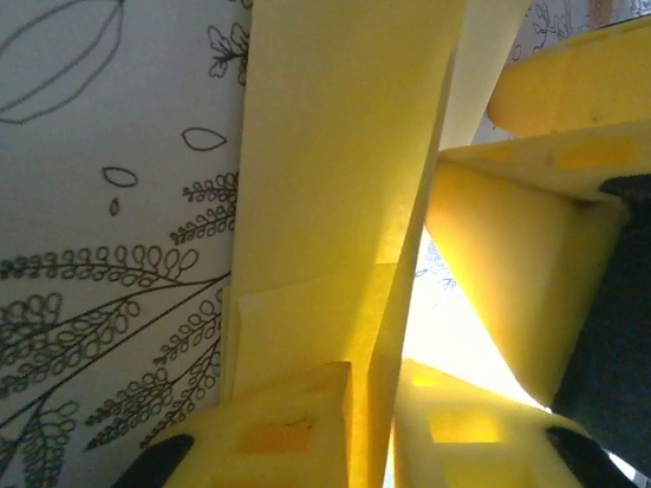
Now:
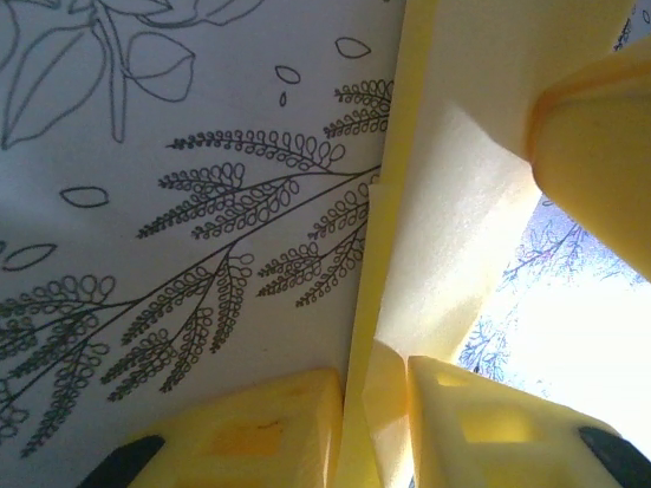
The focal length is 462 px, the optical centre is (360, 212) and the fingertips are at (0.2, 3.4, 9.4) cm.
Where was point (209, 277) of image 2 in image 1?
[9, 446]
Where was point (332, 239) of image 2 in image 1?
[186, 359]
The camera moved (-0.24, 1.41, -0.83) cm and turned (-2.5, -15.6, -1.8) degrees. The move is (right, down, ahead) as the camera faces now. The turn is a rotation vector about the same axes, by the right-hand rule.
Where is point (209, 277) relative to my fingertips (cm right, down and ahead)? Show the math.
Match in image 1: (9, 446)
Lens distortion: small
Corrected for the turn = (9, 446) rotated by (2.5, 15.6, 1.8) degrees = (176, 382)
Shift in y = 382 - 277 = 105 px
Pixels from centre = 382 - 212 = 170 px
Depth = (focal length * move down - pixels from centre * move ahead) / shift = (462 * 1.41 - 170 * (-0.83)) / 105 = (651.42 - (-141.1)) / 105 = 792.52 / 105 = 7.5 cm
Right of the camera = (x - centre x) * depth / focal length = (209 - 360) * 7.5 / 462 = -2.5 cm
Down from the camera = (y - centre y) * depth / focal length = (277 - 212) * 7.5 / 462 = 1.1 cm
Offset = (right, down, depth) - fingertips = (-2.5, 1.1, 7.5) - (0.2, 3.4, 9.4) = (-2.7, -2.3, -1.9) cm
Is that point where the fingertips would close? no
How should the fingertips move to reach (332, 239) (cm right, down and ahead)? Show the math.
Match in image 1: (186, 359)
Lens distortion: small
Corrected for the turn = (186, 359) rotated by (2.5, 15.6, 1.8) degrees = (317, 326)
Shift in y = 326 - 239 = 87 px
Pixels from centre = 326 - 212 = 114 px
Depth = (focal length * move down - pixels from centre * move ahead) / shift = (462 * 1.41 - 114 * (-0.83)) / 87 = (651.42 - (-94.62)) / 87 = 746.04 / 87 = 8.6 cm
Right of the camera = (x - centre x) * depth / focal length = (332 - 360) * 8.6 / 462 = -0.5 cm
Down from the camera = (y - centre y) * depth / focal length = (239 - 212) * 8.6 / 462 = 0.5 cm
Offset = (right, down, depth) - fingertips = (-0.5, 0.5, 8.6) - (0.2, 3.4, 9.4) = (-0.7, -2.9, -0.8) cm
Is that point where the fingertips would close? no
